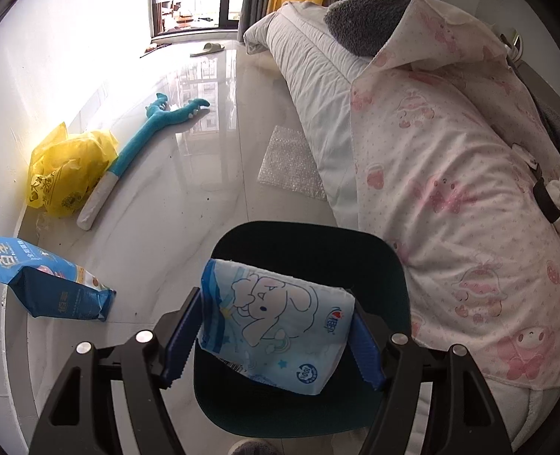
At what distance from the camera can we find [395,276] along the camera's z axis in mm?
246

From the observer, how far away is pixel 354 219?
1.084 ft

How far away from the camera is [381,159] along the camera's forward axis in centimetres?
25.5

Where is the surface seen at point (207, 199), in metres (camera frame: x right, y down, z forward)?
(-0.190, -0.073, 0.581)

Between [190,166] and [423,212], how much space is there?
0.614 meters

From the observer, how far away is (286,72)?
0.585 metres

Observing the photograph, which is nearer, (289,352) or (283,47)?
(289,352)

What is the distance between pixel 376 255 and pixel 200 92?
98.4cm

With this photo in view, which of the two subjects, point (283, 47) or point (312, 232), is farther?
point (283, 47)

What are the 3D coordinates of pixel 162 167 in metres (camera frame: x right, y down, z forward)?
(-0.352, -0.185, 0.613)

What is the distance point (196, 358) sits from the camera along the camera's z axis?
16.7 centimetres

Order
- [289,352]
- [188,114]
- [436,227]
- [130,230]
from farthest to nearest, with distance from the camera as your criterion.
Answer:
[188,114] > [130,230] > [436,227] > [289,352]

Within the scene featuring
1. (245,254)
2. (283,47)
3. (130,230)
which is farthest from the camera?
(283,47)

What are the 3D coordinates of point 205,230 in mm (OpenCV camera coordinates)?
(-181, 8, 537)

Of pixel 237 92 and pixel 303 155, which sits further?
pixel 237 92

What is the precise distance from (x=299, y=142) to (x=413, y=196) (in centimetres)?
59.0

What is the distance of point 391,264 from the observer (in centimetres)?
25.0

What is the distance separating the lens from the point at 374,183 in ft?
0.889

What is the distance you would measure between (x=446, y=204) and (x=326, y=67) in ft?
1.166

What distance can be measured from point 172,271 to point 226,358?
430 mm

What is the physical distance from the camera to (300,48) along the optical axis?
1.556 ft

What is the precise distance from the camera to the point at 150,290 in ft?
1.451

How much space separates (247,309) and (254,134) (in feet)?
2.402
